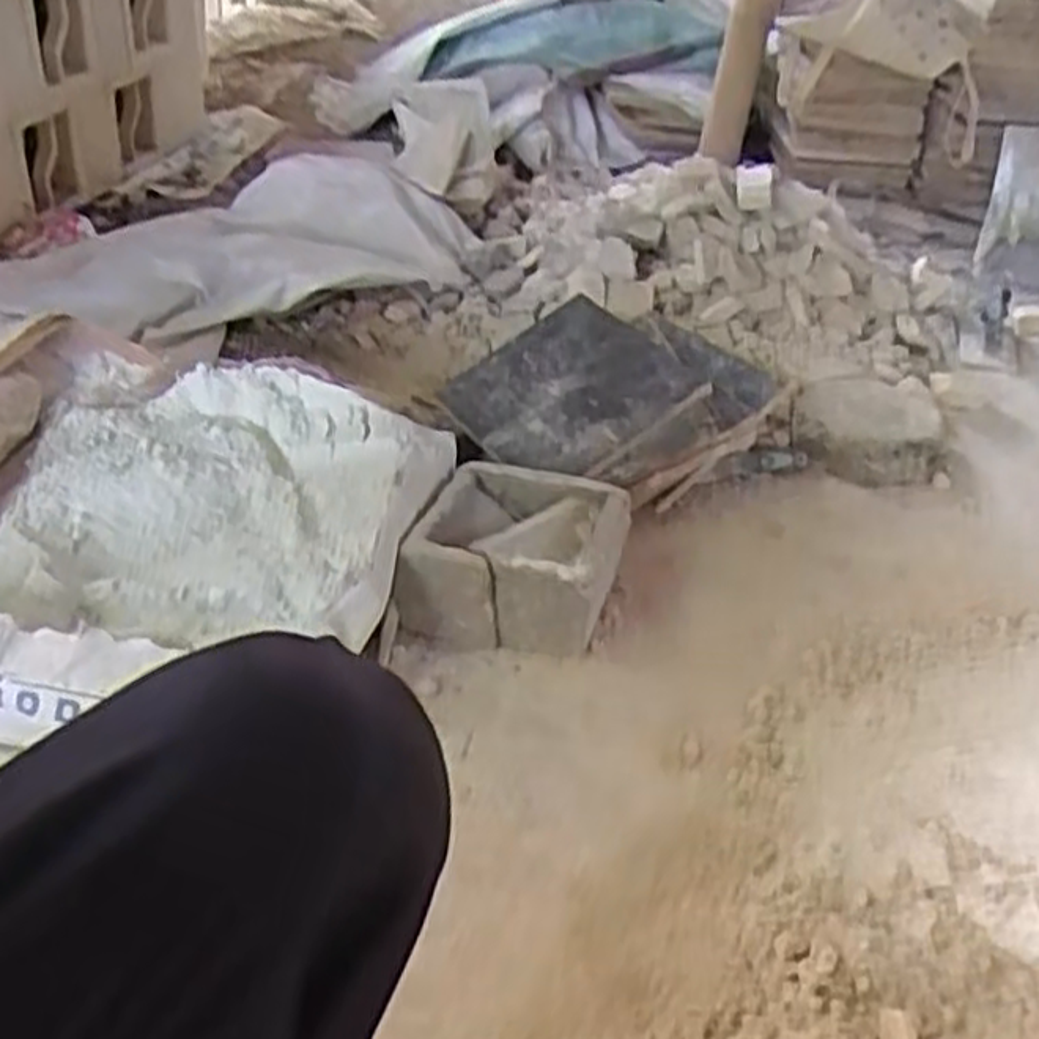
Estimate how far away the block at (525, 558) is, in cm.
117.5
